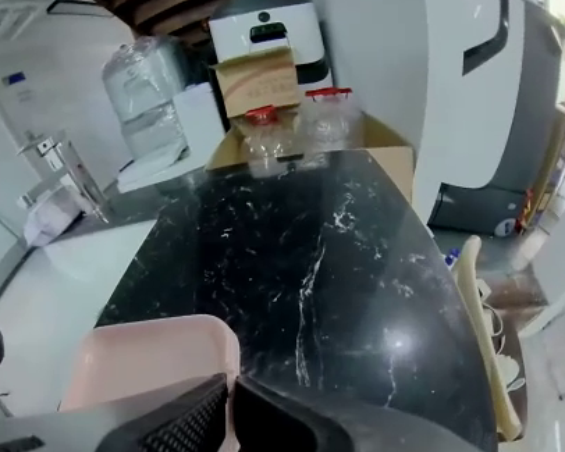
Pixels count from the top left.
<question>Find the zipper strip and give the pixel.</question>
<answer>no zipper strip in this image</answer>
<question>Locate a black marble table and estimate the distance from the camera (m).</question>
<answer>338,259, 0.16 meters</answer>
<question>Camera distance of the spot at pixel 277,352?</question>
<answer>0.11 meters</answer>
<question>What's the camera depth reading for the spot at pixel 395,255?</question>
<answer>0.16 meters</answer>
